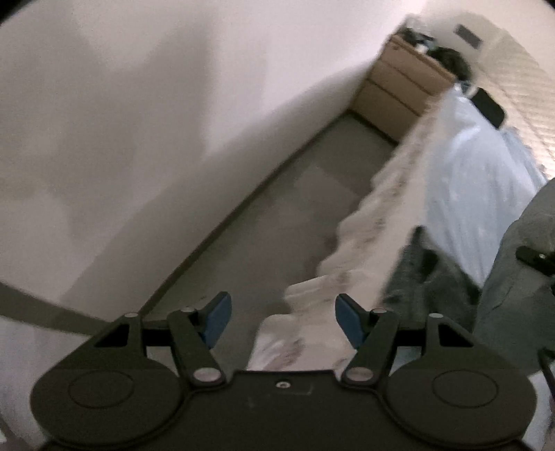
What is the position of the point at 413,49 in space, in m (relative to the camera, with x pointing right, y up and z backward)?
(0.656, 0.931, -0.898)

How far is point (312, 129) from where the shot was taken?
1.05 metres

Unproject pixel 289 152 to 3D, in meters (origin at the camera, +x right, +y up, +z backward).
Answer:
(0.033, 0.352, -1.025)

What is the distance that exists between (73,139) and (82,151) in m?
0.03

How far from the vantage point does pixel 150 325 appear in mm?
88

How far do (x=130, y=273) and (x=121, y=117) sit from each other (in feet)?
1.38

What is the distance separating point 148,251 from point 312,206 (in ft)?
2.26

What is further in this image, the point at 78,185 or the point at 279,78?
the point at 279,78

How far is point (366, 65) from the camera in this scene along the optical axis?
1002 mm

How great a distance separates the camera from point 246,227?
965 millimetres

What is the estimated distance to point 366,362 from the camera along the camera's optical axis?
6.4 cm

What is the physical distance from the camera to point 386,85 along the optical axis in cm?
112.9

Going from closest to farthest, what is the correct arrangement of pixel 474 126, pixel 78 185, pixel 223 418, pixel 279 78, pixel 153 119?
pixel 223 418, pixel 78 185, pixel 153 119, pixel 279 78, pixel 474 126

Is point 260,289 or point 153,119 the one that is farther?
point 260,289

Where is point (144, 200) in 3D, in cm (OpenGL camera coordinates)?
(-26.4, 7.2, -44.5)

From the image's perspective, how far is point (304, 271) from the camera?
950mm

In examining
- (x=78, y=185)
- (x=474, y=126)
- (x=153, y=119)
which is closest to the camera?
(x=78, y=185)

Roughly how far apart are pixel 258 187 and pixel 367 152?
69.0cm

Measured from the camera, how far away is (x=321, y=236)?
1024mm

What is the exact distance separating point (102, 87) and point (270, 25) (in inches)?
12.54

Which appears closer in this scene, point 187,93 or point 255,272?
point 187,93

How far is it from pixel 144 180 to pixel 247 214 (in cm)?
58.9

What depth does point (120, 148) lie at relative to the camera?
1.001ft
